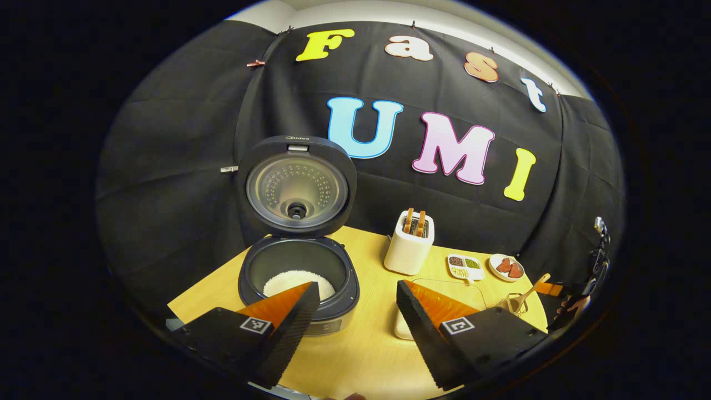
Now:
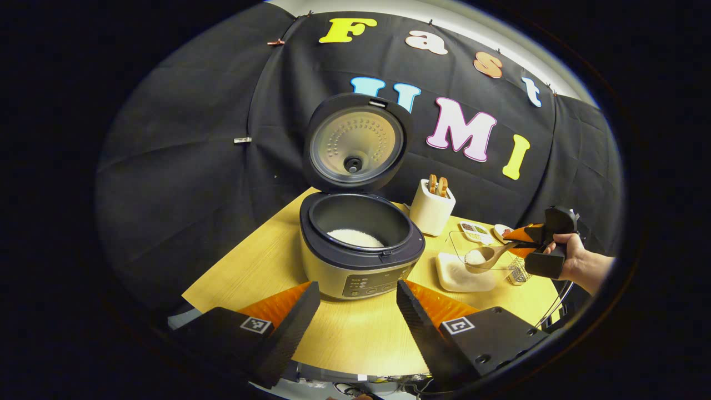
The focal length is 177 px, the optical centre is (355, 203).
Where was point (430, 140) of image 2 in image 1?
[416, 164]
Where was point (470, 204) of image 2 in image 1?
[465, 233]
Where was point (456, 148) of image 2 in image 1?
[448, 171]
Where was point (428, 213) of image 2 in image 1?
[400, 252]
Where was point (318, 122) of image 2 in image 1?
[248, 171]
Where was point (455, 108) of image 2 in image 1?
[444, 124]
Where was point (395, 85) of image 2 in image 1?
[375, 103]
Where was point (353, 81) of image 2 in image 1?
[330, 102]
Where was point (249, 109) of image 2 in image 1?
[234, 137]
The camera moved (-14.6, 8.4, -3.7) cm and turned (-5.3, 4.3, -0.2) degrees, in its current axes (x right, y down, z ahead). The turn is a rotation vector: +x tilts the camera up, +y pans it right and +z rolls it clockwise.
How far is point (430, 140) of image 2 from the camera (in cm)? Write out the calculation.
In image 1: (416, 164)
Lens distortion: too large to triangulate
Depth ≈ 72.0 cm
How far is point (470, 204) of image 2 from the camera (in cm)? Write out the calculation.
In image 1: (465, 233)
Lens distortion: too large to triangulate
Depth ≈ 80.3 cm
